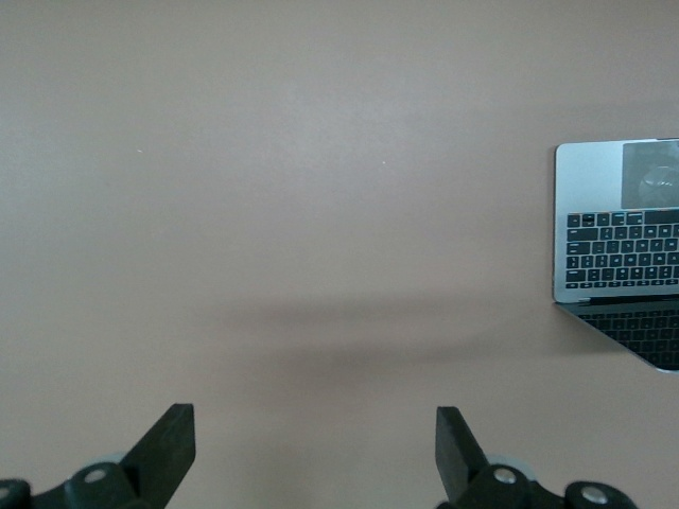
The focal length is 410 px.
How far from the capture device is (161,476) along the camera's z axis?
0.406 ft

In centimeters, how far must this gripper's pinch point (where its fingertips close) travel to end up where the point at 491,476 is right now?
7.7

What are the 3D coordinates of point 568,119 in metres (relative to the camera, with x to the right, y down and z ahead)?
(0.291, -0.181, 0.526)

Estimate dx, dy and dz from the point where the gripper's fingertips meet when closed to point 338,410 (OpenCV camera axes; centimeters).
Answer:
(0.5, 15.5, 42.2)

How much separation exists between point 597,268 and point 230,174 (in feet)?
1.660

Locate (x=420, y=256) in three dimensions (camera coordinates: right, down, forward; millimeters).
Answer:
(105, -4, 555)

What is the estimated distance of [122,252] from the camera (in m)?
0.567

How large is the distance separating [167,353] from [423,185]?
0.428m

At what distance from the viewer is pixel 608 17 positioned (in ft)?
1.670

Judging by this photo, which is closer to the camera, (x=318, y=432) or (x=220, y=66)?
(x=220, y=66)

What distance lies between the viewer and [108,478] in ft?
0.334

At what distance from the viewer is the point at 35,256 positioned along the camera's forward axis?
571 millimetres

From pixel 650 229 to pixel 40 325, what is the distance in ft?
2.789

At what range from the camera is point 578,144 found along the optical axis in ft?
1.721

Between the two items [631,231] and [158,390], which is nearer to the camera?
[631,231]

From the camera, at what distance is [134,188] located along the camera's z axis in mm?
555

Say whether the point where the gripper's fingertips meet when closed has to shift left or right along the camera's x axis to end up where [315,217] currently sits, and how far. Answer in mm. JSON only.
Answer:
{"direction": "left", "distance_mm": 26}

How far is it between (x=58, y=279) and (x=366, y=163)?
1.508ft

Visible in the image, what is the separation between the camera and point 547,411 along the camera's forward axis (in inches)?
22.71

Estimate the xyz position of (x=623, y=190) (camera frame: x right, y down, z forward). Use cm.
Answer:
(36.5, -9.0, 53.0)

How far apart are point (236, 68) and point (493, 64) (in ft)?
1.087

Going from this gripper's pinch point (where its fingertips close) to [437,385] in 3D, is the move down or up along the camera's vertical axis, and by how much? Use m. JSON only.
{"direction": "down", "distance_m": 0.115}

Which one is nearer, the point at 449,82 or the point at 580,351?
the point at 449,82

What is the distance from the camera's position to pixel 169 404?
59.4 cm

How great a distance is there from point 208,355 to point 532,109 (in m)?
0.548
